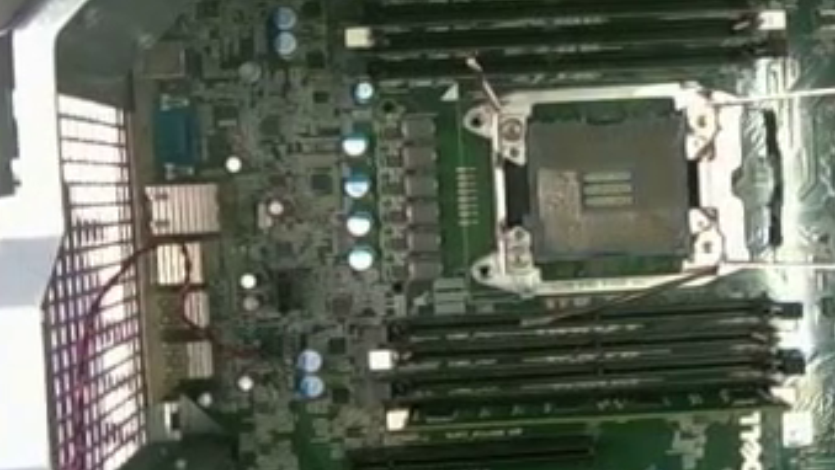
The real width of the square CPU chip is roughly 6 cm.
